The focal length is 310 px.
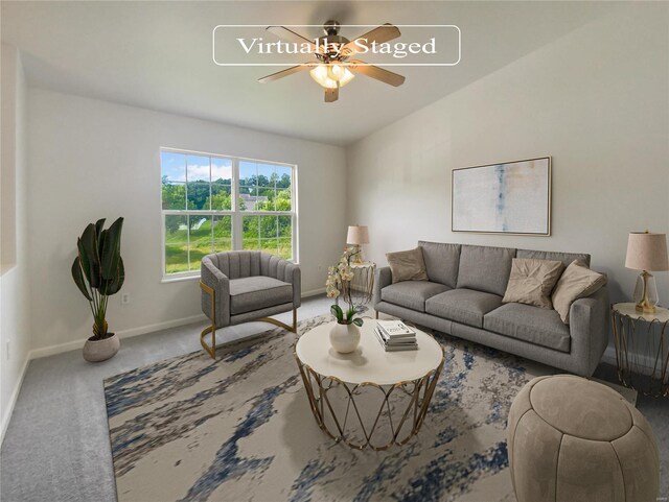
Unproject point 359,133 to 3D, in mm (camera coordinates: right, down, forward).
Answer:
(389, -1871, 4836)

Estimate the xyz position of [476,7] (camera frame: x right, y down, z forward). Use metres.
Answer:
(1.12, -1.93, 2.42)

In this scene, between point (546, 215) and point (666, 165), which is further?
point (546, 215)

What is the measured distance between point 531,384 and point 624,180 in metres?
2.40

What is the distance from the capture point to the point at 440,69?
128 inches

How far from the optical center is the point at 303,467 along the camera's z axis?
159 centimetres

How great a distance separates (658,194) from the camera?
8.35 ft

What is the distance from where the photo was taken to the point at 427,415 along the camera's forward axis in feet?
6.55

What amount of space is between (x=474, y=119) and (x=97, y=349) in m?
4.63

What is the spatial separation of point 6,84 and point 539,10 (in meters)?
4.24

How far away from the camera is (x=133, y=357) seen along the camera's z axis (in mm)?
2832

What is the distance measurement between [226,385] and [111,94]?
118 inches

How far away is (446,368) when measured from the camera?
2.62m

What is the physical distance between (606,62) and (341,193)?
11.9 ft

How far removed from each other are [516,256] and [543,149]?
3.72 feet

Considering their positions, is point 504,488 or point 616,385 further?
point 616,385

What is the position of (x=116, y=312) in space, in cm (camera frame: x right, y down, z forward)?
(-233, 66, 326)

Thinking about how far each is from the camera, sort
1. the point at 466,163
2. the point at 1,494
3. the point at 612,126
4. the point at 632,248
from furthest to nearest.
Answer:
1. the point at 466,163
2. the point at 612,126
3. the point at 632,248
4. the point at 1,494

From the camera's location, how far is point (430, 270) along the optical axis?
3.88 m

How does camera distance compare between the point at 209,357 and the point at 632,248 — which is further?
the point at 209,357

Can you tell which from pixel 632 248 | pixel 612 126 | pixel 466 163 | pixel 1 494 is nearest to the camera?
pixel 1 494

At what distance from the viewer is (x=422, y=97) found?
387 centimetres

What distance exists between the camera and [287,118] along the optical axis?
398 cm
